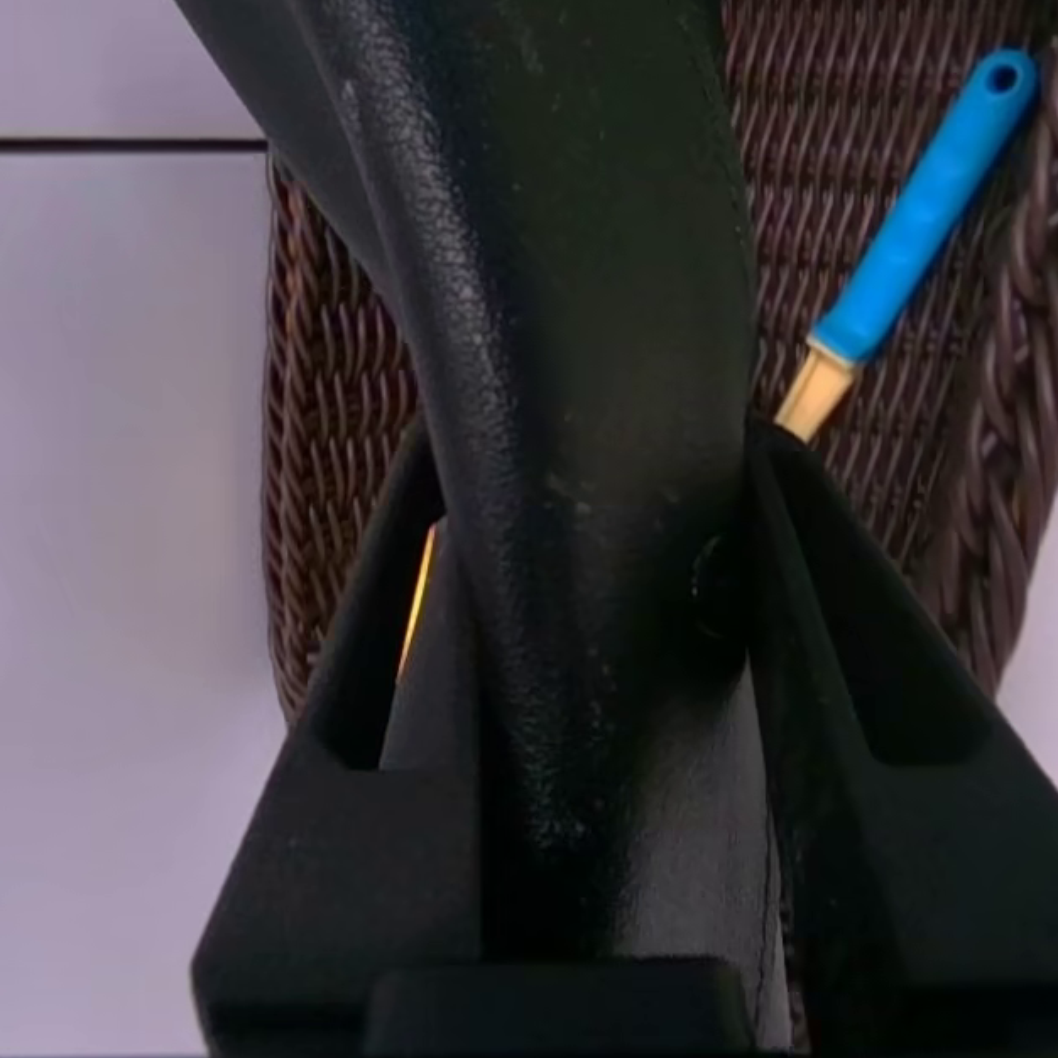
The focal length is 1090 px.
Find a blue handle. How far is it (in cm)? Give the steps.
Pixel: (948, 174)
Endpoints: (835, 356), (1023, 53)
Apparent size = √((1023 − 835)² + (356 − 53)²) = 357 px
True size ≈ 7.8 cm
Depth = focal length × true size / apparent size = 1090 × 7.8 / 357 = 23.8 cm
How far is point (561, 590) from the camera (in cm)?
8.2
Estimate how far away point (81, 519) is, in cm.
27.9
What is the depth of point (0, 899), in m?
0.300
